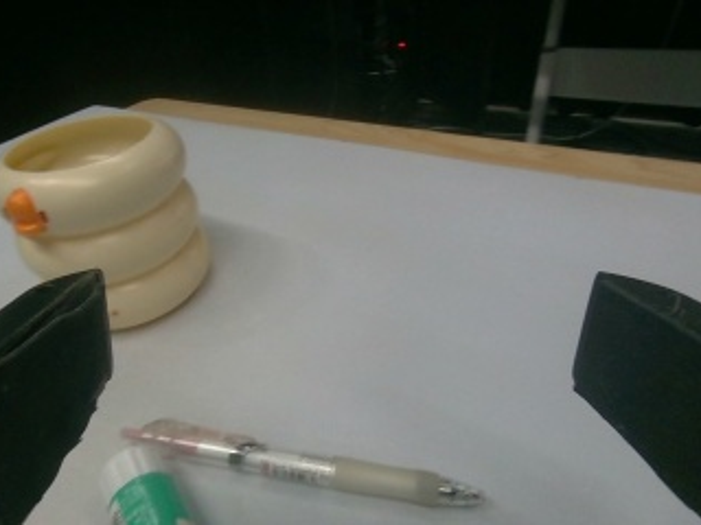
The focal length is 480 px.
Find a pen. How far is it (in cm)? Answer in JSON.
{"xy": [347, 475], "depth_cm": 18.0}
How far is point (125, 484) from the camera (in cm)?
17.4
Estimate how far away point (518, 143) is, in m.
0.461
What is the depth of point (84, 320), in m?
0.076
